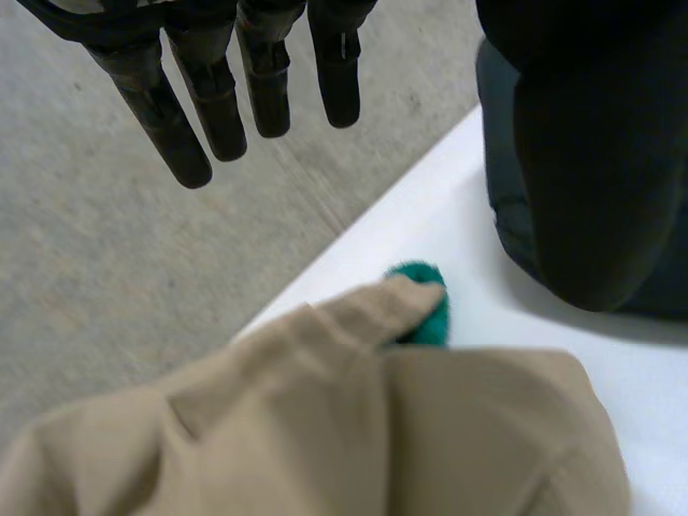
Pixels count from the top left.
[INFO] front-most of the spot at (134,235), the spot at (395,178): spot at (134,235)
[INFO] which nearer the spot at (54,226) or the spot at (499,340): spot at (499,340)
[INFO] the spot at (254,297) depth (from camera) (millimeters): 537
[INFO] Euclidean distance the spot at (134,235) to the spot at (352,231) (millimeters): 264
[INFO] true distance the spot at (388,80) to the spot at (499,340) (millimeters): 475
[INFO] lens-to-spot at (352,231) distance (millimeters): 568
